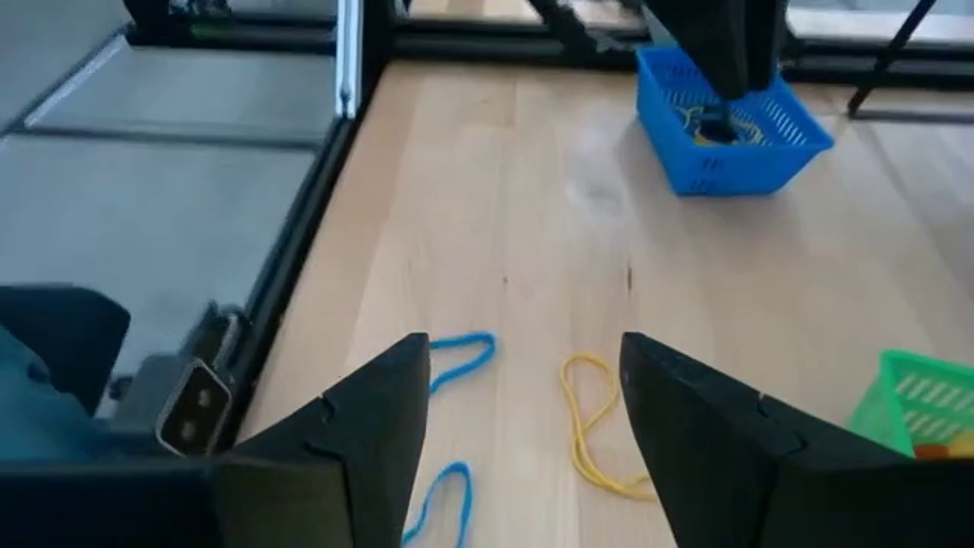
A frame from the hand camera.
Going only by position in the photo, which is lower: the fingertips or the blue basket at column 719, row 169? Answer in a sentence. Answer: The fingertips are lower in the photo.
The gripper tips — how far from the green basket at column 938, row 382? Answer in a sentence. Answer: I'd put it at 26.5 centimetres.
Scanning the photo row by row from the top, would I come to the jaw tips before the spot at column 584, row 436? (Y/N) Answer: Y.
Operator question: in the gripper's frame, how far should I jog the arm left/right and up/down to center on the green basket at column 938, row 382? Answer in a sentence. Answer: It's 22.1 centimetres to the right and 8.6 centimetres down in the gripper's frame.
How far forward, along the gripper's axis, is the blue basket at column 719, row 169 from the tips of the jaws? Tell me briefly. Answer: Approximately 28.9 centimetres.
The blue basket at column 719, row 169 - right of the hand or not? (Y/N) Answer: Y
